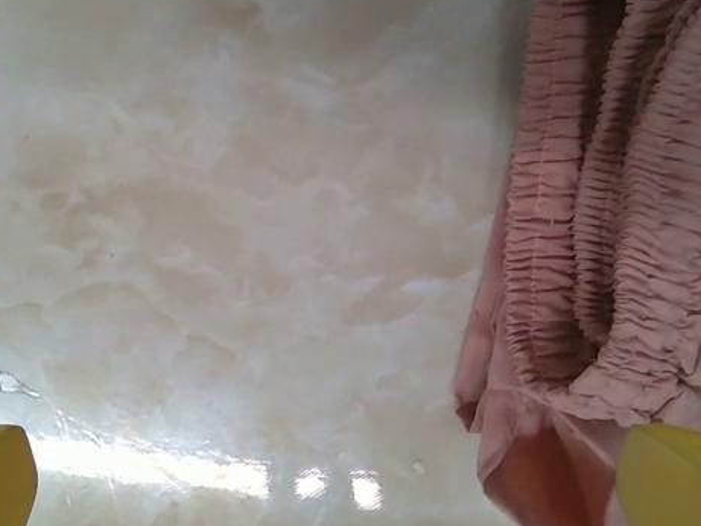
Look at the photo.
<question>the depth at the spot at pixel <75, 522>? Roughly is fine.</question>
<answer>220 mm</answer>
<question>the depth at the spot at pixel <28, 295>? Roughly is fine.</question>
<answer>205 mm</answer>
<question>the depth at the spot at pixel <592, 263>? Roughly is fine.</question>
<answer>207 mm</answer>
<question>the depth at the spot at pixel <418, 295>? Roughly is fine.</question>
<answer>225 mm</answer>
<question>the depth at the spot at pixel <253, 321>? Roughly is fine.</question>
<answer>218 mm</answer>
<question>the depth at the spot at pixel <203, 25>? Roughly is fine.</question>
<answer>198 mm</answer>
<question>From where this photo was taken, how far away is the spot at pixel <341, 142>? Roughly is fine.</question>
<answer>212 mm</answer>
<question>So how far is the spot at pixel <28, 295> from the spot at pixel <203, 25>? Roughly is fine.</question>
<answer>112 mm</answer>
